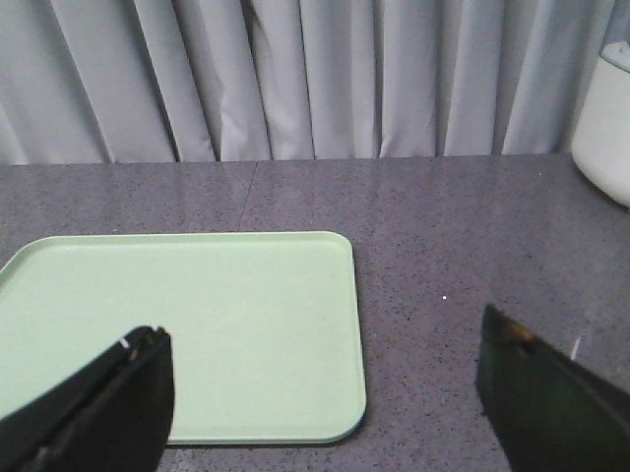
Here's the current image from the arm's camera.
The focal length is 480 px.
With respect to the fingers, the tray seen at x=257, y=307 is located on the left.
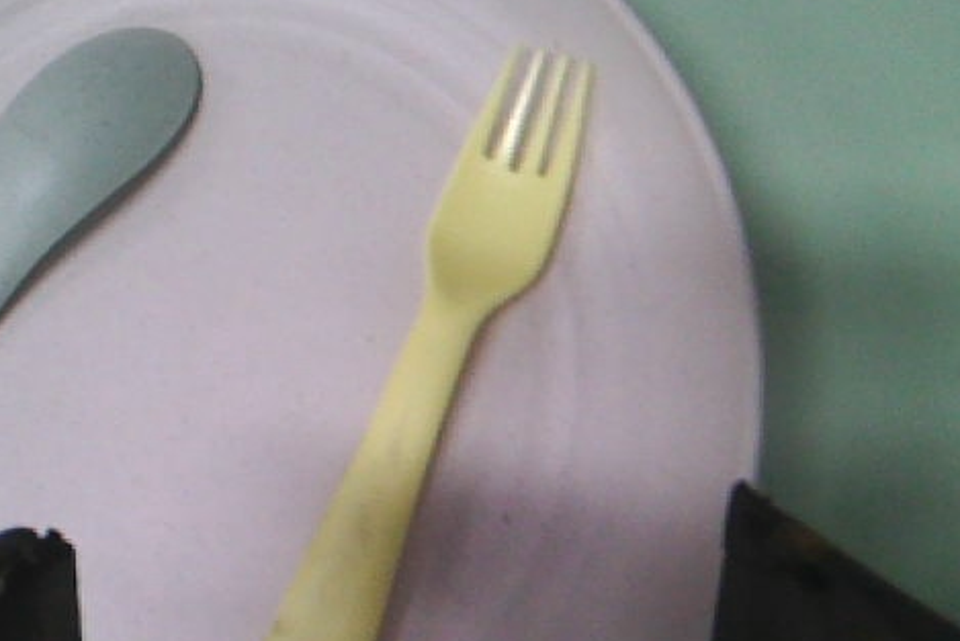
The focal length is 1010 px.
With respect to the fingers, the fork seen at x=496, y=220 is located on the right.
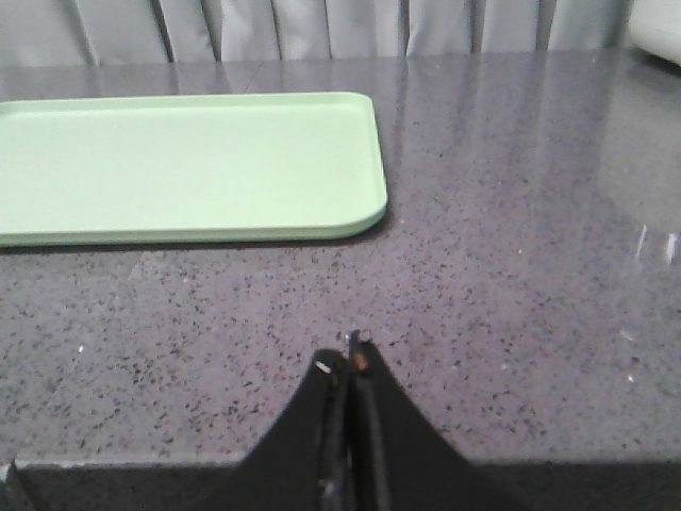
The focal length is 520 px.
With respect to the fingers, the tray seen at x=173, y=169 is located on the left.
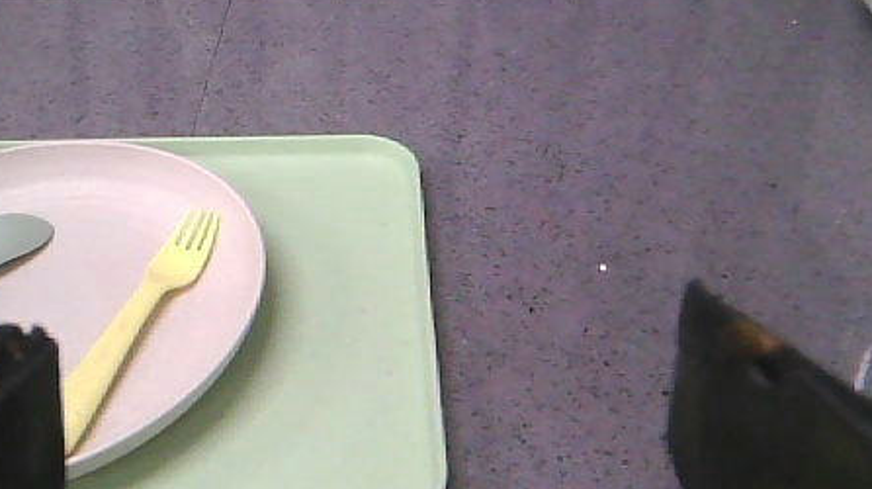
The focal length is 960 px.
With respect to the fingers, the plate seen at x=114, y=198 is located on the left.
